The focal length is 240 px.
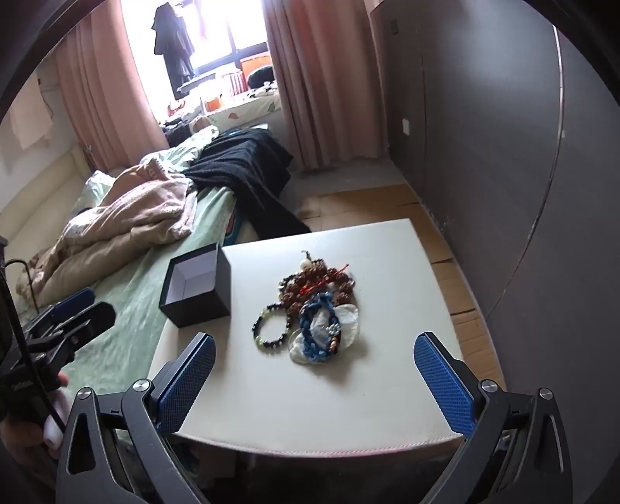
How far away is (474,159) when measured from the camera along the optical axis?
565 mm

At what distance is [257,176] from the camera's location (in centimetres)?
92.0

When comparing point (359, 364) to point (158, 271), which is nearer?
point (359, 364)

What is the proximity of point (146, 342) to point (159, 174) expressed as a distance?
583mm

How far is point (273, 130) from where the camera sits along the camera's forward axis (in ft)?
4.760

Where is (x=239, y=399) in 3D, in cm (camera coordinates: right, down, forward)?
(-8.8, 15.8, 24.3)

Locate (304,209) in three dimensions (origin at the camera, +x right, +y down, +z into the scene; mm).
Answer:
(-51, -312, 1286)

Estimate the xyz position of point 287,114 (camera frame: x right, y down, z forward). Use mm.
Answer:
(-169, -970, 1303)

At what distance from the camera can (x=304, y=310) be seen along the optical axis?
284 mm

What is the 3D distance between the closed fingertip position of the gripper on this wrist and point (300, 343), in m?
0.162

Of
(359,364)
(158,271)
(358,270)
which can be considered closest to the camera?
(359,364)

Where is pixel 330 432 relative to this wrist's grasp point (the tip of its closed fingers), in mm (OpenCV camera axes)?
(16, 129, 69)

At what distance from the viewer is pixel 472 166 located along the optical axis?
1.921 feet

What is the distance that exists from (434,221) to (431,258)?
0.254m

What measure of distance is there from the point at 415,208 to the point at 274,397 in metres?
1.083

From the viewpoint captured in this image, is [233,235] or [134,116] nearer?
[233,235]

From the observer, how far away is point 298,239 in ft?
1.366

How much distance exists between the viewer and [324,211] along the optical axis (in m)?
1.221

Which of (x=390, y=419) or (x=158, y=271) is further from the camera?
(x=158, y=271)

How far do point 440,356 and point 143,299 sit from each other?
1.742ft

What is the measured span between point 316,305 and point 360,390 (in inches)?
4.48

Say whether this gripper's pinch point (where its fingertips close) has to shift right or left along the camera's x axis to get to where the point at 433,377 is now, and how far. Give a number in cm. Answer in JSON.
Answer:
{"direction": "right", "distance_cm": 4.8}

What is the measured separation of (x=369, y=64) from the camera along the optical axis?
41.41 inches

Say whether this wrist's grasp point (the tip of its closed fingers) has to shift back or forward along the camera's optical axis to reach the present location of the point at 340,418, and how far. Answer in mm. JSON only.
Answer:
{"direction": "forward", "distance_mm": 77}

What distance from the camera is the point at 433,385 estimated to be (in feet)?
0.265

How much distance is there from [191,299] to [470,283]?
0.886 m

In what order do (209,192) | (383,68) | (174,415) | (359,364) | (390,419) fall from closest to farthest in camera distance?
1. (174,415)
2. (390,419)
3. (359,364)
4. (209,192)
5. (383,68)
